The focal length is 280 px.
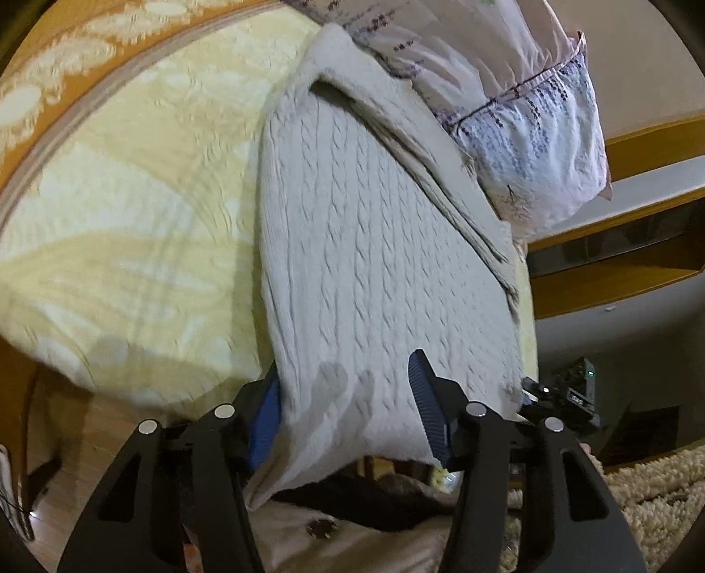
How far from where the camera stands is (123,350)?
7.5 cm

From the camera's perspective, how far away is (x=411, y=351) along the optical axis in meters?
0.185

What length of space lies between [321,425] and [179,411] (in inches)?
2.61

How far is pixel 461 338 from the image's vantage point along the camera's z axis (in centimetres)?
24.7

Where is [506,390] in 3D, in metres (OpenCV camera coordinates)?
(0.220, 0.147, 0.329)

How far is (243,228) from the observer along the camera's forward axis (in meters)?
0.124

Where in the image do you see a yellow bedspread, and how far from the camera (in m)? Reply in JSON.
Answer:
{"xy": [128, 212], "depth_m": 0.084}

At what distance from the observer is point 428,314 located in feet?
0.699

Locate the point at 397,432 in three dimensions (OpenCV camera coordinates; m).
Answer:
(0.029, 0.093, 0.157)

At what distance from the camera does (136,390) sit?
0.246ft

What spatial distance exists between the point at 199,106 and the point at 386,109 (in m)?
0.155

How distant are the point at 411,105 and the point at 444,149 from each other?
9.1 centimetres

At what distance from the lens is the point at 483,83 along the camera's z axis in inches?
12.92

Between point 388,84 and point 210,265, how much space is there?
333mm

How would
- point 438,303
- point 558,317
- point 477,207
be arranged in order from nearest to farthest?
1. point 438,303
2. point 477,207
3. point 558,317

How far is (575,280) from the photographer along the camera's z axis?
143.1 cm

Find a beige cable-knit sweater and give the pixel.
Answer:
(375,248)

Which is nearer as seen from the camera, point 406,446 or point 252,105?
point 252,105

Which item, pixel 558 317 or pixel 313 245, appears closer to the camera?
pixel 313 245
